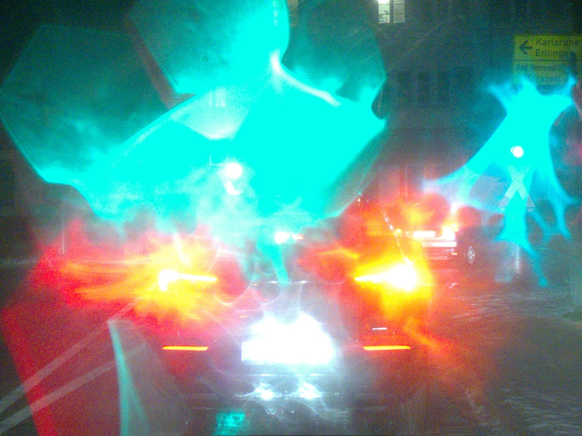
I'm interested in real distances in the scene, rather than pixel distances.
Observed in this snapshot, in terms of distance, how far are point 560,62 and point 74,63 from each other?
49564 mm

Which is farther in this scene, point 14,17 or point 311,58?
point 14,17

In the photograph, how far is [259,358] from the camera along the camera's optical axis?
284 inches

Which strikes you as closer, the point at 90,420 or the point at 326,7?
the point at 90,420

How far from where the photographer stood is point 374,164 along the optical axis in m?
48.1

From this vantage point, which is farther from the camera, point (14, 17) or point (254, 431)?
point (14, 17)

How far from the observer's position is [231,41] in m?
49.1

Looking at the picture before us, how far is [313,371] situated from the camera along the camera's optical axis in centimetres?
719

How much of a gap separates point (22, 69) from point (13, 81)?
48.7 inches

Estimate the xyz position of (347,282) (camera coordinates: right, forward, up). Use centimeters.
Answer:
(33, 727, -37)

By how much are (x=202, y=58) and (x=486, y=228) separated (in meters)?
25.9

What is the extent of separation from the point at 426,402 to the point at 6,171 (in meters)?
44.0

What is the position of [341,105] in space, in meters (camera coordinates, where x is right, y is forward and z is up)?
(1.94, 48.28, 4.35)

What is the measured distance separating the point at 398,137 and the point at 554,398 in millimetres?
38880

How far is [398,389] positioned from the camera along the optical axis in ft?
23.8

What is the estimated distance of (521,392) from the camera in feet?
31.6

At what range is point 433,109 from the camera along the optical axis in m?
47.5

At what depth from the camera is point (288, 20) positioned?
4863cm

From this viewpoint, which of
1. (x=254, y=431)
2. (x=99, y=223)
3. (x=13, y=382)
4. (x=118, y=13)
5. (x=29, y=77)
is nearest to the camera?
(x=254, y=431)

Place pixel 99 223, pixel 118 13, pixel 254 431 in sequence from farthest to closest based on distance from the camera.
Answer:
pixel 118 13 > pixel 99 223 > pixel 254 431

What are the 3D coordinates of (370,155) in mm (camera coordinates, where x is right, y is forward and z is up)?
(3068, 48044, 2385)

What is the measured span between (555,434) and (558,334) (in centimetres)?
602

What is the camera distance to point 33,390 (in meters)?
10.4
